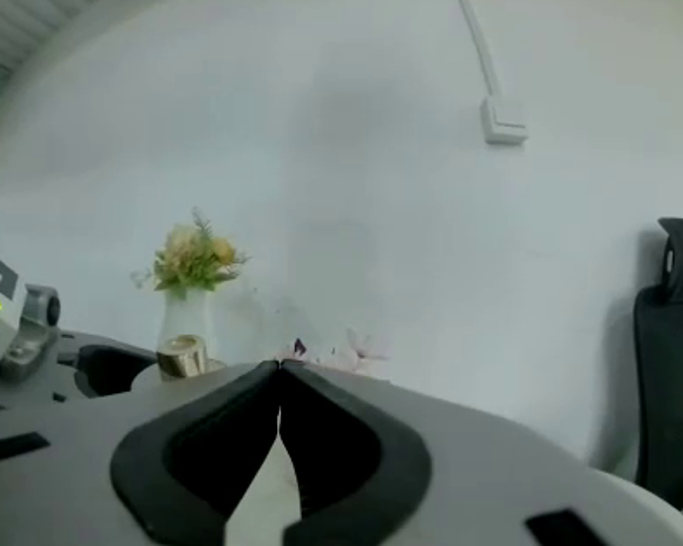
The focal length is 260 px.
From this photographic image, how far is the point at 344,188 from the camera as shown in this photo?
19.74 inches

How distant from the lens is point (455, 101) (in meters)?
0.473

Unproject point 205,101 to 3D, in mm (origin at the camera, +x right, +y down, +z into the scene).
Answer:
(-342, -444, 521)

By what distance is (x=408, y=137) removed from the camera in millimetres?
486

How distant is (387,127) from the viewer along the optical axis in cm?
48.8

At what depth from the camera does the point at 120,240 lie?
562 millimetres

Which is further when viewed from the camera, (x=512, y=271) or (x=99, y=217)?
(x=99, y=217)

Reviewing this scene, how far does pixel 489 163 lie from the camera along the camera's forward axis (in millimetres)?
476

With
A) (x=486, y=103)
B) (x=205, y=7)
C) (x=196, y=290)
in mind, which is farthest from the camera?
(x=205, y=7)

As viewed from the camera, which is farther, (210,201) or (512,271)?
(210,201)

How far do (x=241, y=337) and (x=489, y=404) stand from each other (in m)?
0.521

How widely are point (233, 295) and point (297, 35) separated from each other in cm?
67.1

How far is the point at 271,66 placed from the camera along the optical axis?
1.646 feet

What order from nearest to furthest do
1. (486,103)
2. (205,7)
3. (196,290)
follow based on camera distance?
(196,290) < (486,103) < (205,7)

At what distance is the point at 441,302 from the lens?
49.5 centimetres

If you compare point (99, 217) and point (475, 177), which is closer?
point (475, 177)

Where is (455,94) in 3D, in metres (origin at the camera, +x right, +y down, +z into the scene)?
(0.261, -0.364, 0.473)

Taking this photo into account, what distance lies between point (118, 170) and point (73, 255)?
0.346 metres

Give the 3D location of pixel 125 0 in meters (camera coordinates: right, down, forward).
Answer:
(-0.966, -1.276, 0.540)

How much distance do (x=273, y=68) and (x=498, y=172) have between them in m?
0.565

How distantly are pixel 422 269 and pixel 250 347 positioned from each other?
37.6 cm

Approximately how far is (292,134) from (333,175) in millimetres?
137

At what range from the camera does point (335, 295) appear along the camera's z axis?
0.511 metres
